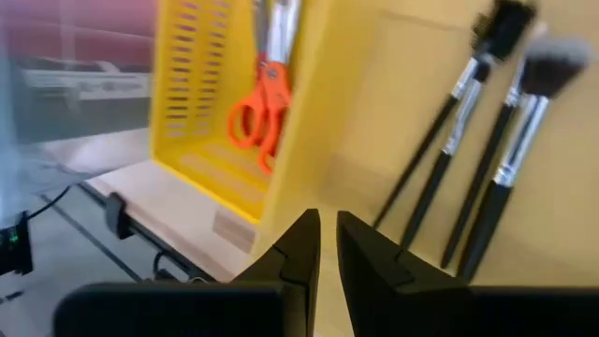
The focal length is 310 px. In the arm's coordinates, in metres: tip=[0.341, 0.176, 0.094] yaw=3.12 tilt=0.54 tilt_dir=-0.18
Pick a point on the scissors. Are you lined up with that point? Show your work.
Scissors: pixel (260, 109)
Where the gripper would land: (398, 161)
Gap right in the picture ≈ -0.093 m
Gap up in the picture ≈ 0.030 m
Picture right, in the arm's axes = (cos(yaw), sin(yaw)) = (cos(3.12), sin(3.12)) = (-1.000, 0.022)
Picture up, in the arm's axes = (-sin(yaw), cos(yaw)) = (-0.022, -1.000)
Move = gap right · picture right + gap up · picture up = -0.093 · (-1.000, 0.022) + 0.030 · (-0.022, -1.000) = (0.092, -0.032) m
Target = tip + move = (0.341, 0.176) + (0.092, -0.032) = (0.433, 0.144) m
Length of the move = √(0.092² + (-0.032)²) = 0.097 m
Lined up (within 0.02 m)? 0.097 ≥ 0.02, so no
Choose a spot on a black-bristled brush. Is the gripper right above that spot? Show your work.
Black-bristled brush: pixel (558, 56)
Where the gripper would land: (398, 161)
Gap right in the picture ≈ 0.068 m
Gap up in the picture ≈ 0.060 m
Picture right, in the arm's axes = (cos(yaw), sin(yaw)) = (cos(3.12), sin(3.12)) = (-1.000, 0.022)
Picture up, in the arm's axes = (-sin(yaw), cos(yaw)) = (-0.022, -1.000)
Move = gap right · picture right + gap up · picture up = 0.068 · (-1.000, 0.022) + 0.060 · (-0.022, -1.000) = (-0.069, -0.059) m
Target = tip + move = (0.341, 0.176) + (-0.069, -0.059) = (0.272, 0.117) m
Length of the move = √((-0.069)² + (-0.059)²) = 0.091 m
Lined up (within 0.02 m)? 0.091 ≥ 0.02, so no
